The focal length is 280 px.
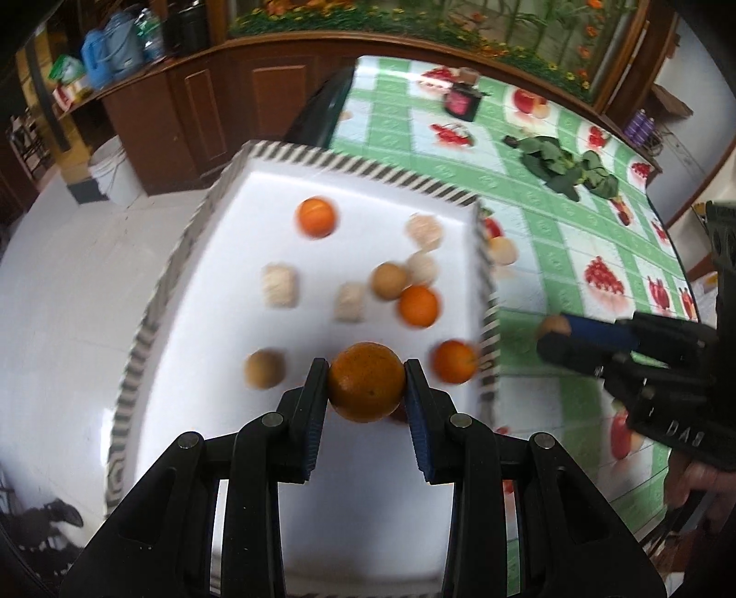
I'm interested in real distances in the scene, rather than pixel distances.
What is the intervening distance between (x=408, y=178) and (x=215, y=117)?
1283 millimetres

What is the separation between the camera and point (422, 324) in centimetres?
19.4

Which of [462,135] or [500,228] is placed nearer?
[500,228]

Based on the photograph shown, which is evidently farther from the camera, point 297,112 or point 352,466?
point 297,112

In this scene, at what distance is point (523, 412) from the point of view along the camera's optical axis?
189mm

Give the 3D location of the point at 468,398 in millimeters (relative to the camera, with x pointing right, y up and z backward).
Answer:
(73, -69, -181)

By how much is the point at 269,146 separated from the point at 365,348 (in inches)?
8.21

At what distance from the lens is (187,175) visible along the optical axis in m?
1.141

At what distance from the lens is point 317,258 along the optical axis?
0.217m

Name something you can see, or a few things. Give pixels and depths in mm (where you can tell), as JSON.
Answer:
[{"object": "white tray", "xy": [258, 202], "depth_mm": 230}, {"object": "orange", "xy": [366, 382], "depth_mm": 103}, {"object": "white bucket", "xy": [112, 169]}]

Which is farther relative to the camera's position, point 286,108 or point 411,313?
point 286,108

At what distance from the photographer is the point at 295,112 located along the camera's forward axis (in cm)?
106.9

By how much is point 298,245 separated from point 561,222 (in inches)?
12.90

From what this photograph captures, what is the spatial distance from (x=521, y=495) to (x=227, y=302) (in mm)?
201

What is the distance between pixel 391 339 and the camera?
0.199 meters

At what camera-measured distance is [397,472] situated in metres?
0.159

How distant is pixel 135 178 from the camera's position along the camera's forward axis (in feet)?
3.578

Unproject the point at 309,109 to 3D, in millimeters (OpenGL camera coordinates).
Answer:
(-85, 292, -356)
